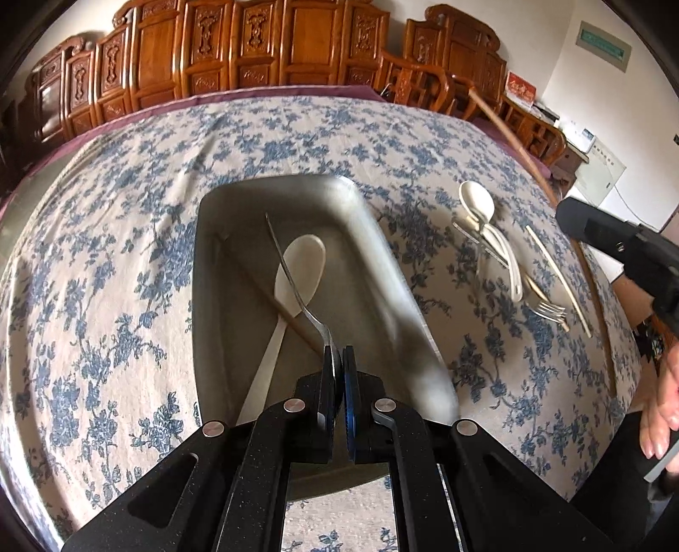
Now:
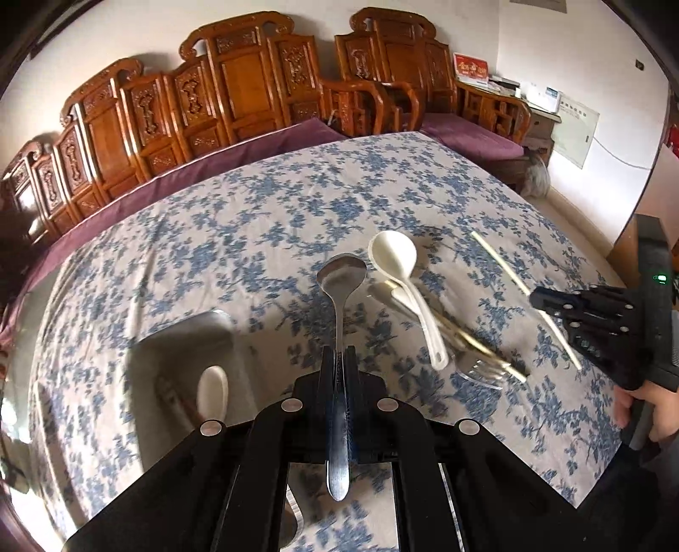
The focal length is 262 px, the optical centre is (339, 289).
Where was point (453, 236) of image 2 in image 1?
[510, 207]
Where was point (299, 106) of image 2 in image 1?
[356, 71]
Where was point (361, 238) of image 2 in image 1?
[440, 180]
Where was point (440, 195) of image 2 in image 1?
[497, 175]
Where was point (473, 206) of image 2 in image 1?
[522, 193]
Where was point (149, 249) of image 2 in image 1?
[206, 134]
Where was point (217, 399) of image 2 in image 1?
[315, 269]
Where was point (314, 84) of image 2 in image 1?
[376, 55]
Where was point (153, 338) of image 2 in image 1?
[240, 186]
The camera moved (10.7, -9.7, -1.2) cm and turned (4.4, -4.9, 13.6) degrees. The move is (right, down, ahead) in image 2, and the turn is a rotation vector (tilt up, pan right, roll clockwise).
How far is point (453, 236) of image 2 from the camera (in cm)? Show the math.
Same point in image 1: (510, 207)
Lens distortion: too large to triangulate
Depth by eye ~ 34.4 cm
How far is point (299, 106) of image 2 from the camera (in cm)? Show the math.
Same point in image 1: (356, 71)
Lens distortion: too large to triangulate
Depth by eye ~ 98.1 cm
